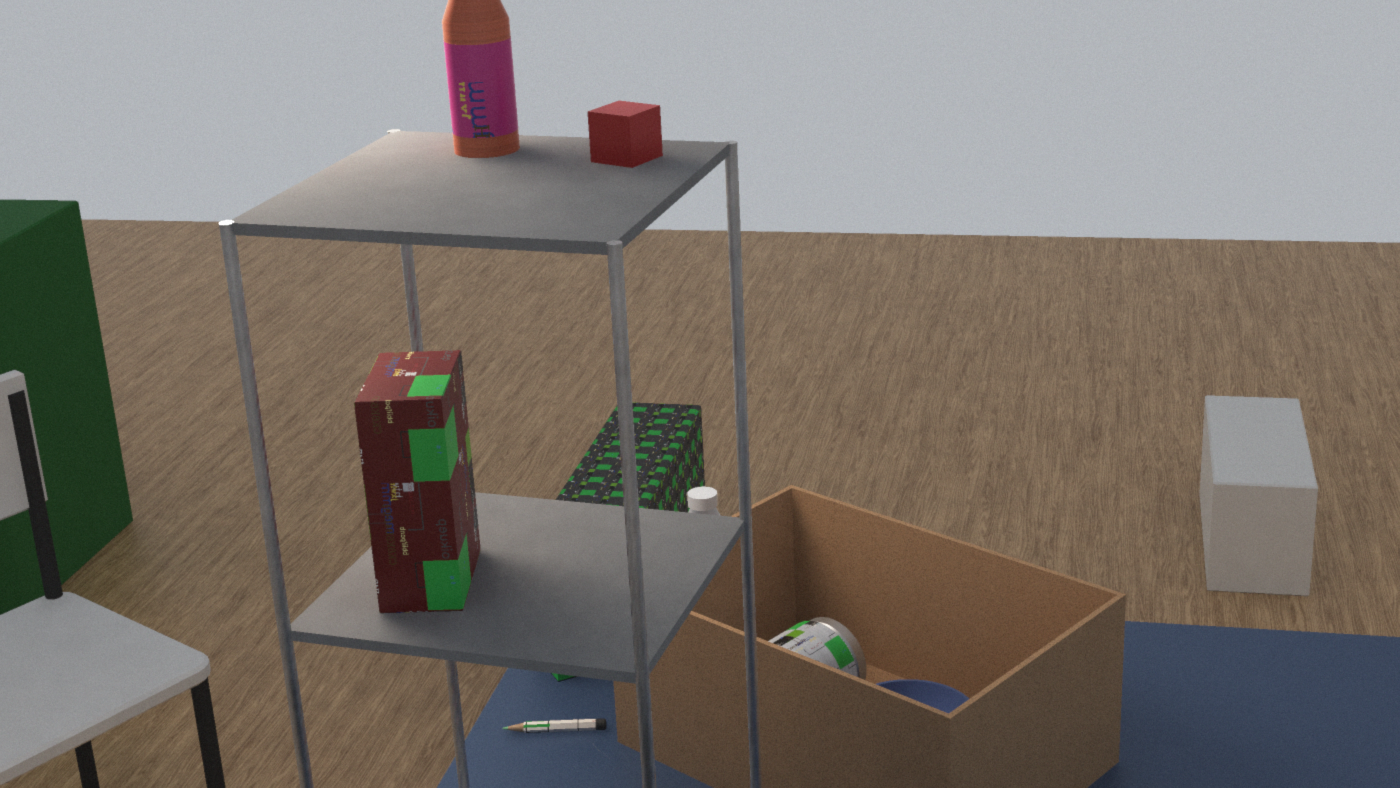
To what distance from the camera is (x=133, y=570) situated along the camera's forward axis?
423.3 cm

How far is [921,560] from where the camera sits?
70.66 inches

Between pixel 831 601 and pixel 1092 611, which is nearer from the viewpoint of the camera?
pixel 1092 611

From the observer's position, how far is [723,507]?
4401 millimetres

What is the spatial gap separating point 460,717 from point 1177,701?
67.9cm

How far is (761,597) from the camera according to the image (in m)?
1.888

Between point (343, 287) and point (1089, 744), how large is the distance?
4.690 metres

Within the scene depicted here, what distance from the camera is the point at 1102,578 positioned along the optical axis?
3.990 metres

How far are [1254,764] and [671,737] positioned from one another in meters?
0.523

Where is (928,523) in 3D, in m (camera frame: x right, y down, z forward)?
(0.515, 0.292, 4.273)

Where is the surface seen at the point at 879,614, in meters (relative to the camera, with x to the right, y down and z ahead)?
(0.176, 0.216, 1.855)

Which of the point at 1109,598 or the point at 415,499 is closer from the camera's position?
the point at 415,499

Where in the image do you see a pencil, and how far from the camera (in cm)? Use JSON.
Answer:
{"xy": [559, 726], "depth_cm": 179.6}

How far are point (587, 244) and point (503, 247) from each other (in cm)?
5.7

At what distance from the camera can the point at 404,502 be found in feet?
4.401

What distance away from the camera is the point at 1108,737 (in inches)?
66.32

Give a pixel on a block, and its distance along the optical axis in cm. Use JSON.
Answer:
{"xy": [625, 133], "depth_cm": 132.3}

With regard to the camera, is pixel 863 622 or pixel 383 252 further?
pixel 383 252

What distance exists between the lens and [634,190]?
1.275 meters
